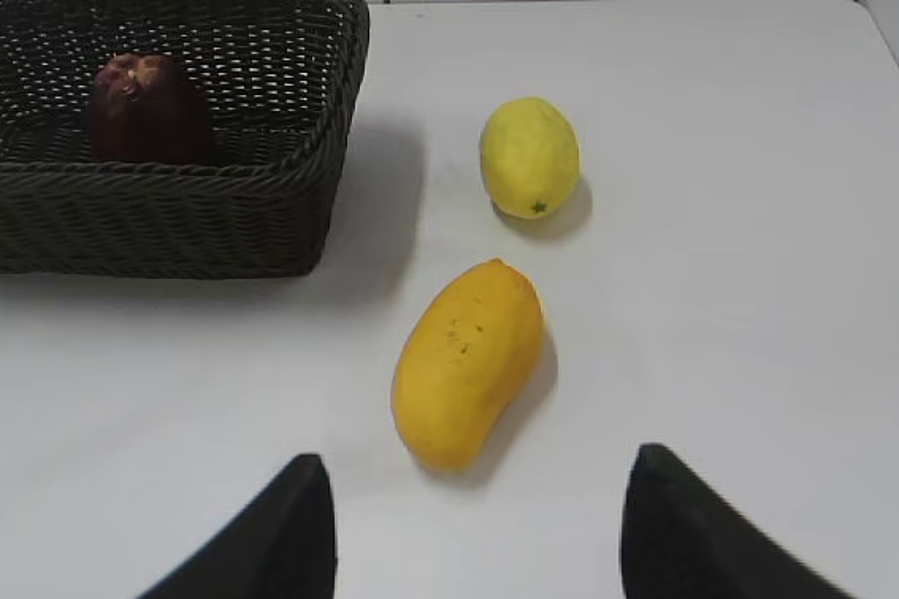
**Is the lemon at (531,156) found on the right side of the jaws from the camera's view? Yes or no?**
Yes

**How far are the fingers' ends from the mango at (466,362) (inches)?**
Approximately 9.6 inches

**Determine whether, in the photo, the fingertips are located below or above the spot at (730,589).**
Above

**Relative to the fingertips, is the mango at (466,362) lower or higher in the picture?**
Higher

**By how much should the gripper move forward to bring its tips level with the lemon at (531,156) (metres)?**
Approximately 0.353 metres

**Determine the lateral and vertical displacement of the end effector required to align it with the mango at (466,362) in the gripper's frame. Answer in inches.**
0.1 inches left, then 3.2 inches down

